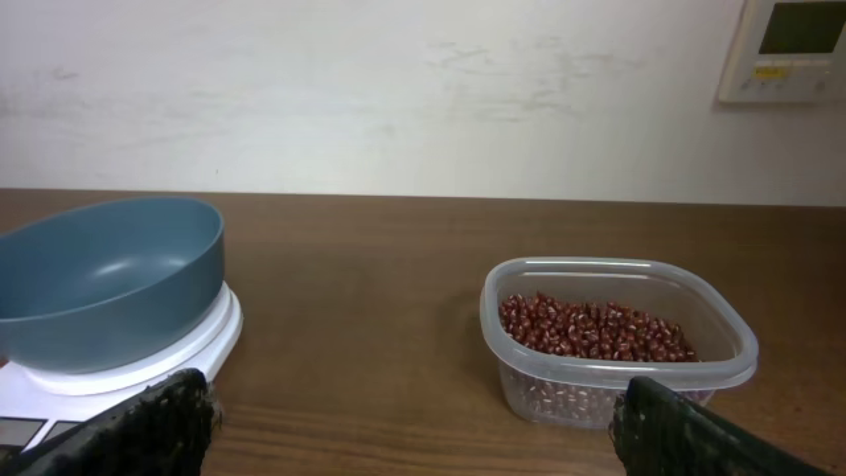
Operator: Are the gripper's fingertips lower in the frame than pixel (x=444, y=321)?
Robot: Yes
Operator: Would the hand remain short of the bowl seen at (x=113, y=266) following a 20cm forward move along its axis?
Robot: Yes
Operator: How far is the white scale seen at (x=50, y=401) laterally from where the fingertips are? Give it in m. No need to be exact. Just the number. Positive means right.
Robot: -0.25
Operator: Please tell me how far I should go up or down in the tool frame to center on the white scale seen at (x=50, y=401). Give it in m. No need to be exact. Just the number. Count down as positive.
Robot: 0.15
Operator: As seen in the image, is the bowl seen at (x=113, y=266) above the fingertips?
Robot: Yes
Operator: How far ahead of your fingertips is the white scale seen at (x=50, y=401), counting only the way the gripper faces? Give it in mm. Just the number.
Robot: 139
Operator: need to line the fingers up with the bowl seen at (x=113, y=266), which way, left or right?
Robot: left
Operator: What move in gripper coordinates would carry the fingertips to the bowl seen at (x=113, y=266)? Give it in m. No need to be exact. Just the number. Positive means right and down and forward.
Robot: [-0.27, 0.11, 0.25]
